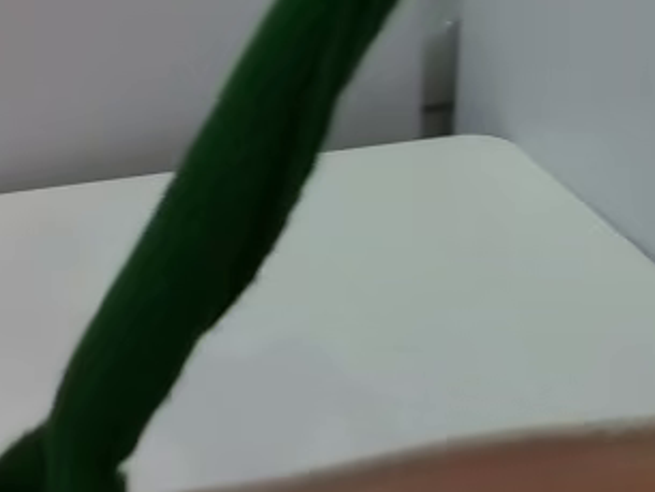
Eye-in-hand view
Query: What's the z-distance of point (132,89) from the camera? (in meters)
Result: Approx. 0.737 metres.
Query: Which of these is closer to the viewer: point (514,198) or point (202,430)?
Result: Point (202,430).
Query: Which is nearer to us in this shot, point (69,162) or point (7,329)?
Result: Point (7,329).
Query: Using depth, how far is point (132,89) from point (69,162)? (in meters)
Result: Approx. 0.055 metres.
Query: Depth to point (37,190), please. (in meters)
Result: Approx. 0.739 metres.
